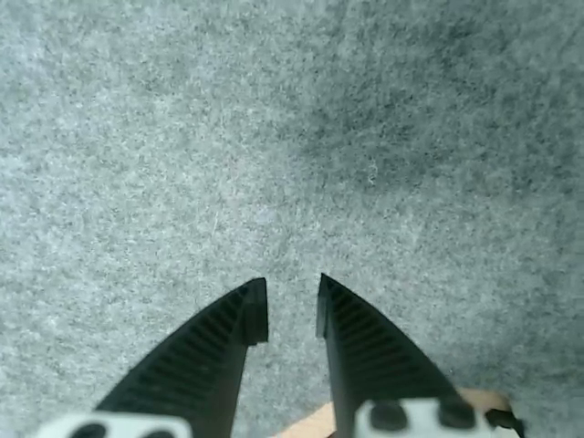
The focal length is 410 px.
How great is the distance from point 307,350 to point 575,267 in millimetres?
123

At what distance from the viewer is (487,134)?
0.160m

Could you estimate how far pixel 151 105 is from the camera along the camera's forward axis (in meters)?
0.157

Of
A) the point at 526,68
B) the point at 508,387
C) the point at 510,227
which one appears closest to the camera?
the point at 526,68

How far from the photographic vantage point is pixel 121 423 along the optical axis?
0.074 meters

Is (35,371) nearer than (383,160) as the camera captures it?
No

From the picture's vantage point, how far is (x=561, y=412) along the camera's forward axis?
0.666ft

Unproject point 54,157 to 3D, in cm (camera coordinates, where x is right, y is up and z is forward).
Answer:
(-9.4, 2.5, 16.5)

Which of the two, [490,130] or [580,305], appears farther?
[580,305]

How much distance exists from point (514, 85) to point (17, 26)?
0.183 metres

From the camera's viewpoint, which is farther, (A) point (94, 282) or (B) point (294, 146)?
(A) point (94, 282)

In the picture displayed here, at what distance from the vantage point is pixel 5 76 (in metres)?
0.154

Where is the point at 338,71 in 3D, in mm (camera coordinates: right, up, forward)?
(18, 55, 152)

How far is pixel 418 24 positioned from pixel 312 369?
0.154m

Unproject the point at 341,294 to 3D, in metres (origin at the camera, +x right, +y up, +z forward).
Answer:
(0.016, -0.023, 0.125)

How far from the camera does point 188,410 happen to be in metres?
0.080

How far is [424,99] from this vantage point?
15.5cm

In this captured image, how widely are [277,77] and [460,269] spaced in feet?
0.364

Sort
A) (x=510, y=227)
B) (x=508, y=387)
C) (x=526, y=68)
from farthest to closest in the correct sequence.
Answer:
(x=508, y=387), (x=510, y=227), (x=526, y=68)

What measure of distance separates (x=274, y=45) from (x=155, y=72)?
4.5 centimetres

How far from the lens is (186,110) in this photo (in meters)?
0.158

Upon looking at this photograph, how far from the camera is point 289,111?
0.157m

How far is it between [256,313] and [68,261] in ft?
0.347
